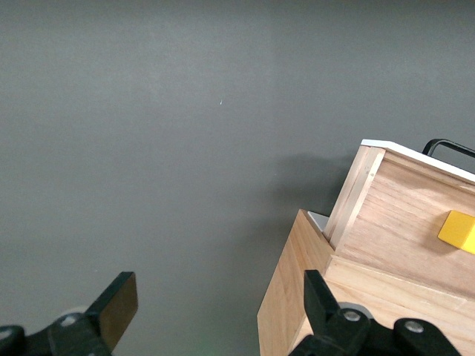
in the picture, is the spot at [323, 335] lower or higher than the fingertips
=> lower
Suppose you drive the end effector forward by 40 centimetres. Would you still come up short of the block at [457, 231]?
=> no
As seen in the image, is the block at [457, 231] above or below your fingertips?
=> above
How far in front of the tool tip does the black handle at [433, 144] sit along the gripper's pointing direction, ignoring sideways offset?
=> 9.5 inches
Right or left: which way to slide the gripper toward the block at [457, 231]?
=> right
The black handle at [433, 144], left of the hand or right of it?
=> right
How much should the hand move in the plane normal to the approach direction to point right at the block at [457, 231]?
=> right by 12.9 inches, down by 1.3 inches
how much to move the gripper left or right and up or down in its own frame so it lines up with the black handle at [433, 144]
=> right by 10.9 inches, up by 3.7 inches
